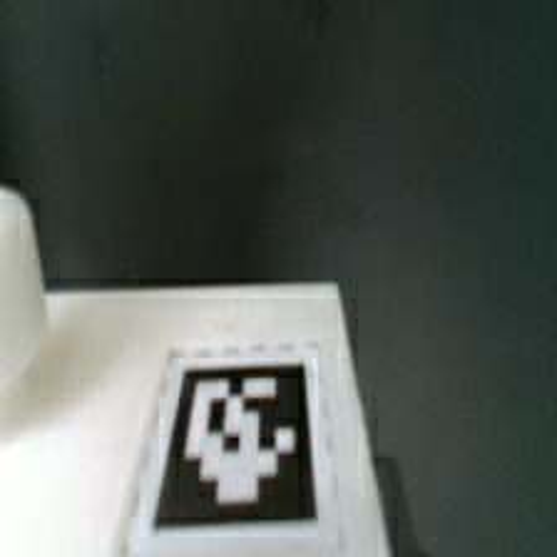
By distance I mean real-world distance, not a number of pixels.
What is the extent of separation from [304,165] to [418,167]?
0.119 feet

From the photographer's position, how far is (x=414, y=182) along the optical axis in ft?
0.411

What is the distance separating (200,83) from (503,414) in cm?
12.5

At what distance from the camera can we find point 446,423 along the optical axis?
144mm

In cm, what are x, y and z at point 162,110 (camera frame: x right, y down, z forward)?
(-3.6, -2.8, 12.0)

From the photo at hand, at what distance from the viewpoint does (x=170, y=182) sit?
125 millimetres

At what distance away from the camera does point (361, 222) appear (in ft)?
0.420

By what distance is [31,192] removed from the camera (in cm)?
12.5

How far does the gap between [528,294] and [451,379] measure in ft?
0.098

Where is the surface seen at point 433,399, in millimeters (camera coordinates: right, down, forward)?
(55, 25, 142)

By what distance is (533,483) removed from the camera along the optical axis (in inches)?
5.95

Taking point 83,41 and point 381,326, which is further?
point 381,326

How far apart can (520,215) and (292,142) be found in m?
0.076

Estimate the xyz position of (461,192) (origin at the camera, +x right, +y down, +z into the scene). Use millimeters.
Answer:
(57, -15, 126)

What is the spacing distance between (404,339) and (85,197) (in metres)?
0.109

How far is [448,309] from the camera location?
135mm

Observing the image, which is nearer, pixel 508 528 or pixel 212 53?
pixel 212 53

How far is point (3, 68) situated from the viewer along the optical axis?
117 mm

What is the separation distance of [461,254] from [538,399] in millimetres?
46

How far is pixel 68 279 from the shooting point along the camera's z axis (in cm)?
13.1
